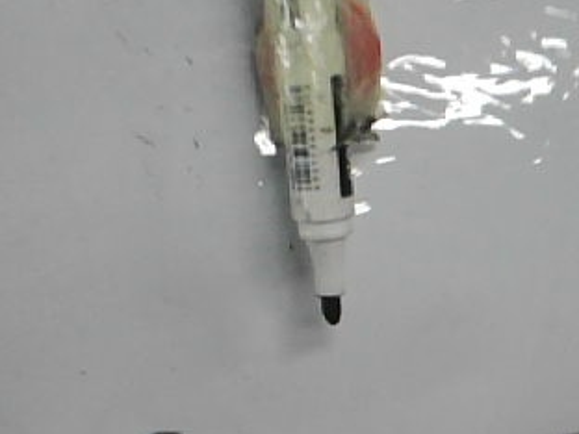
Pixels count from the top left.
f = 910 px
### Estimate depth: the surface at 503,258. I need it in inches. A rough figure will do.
9 in

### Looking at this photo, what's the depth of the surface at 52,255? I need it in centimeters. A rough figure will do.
23 cm

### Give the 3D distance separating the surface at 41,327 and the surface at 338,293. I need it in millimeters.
74 mm

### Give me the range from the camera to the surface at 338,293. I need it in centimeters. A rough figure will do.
21 cm

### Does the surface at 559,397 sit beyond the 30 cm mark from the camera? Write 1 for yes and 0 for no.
0

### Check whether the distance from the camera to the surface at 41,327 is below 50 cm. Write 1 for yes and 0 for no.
1

